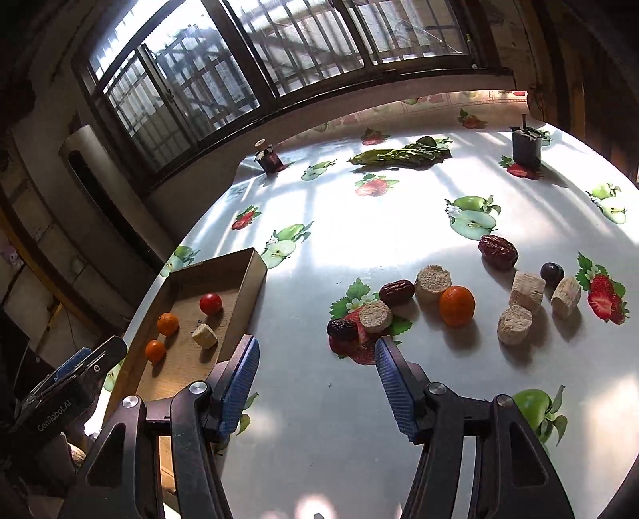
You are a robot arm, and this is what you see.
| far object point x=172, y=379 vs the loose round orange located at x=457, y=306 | point x=172, y=379 |
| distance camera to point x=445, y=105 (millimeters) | 441 |
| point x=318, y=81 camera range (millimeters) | 1052 |
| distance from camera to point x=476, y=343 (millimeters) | 159 |
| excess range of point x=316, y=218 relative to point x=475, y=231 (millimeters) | 137 |
